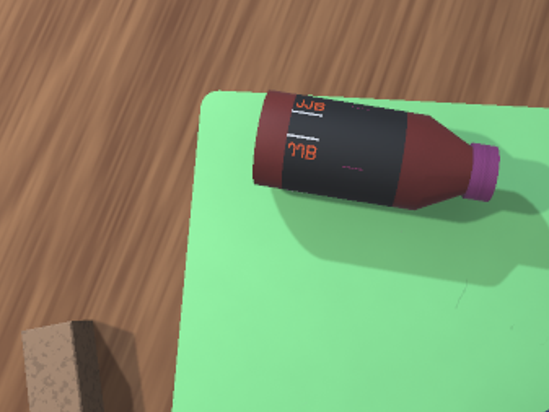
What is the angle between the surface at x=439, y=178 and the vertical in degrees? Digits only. 50
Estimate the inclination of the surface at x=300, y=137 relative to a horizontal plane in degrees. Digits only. 7
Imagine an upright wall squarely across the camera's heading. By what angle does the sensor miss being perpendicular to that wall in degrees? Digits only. 9
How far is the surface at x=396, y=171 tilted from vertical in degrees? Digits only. 62
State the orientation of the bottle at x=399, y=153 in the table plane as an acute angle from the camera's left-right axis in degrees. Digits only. 10
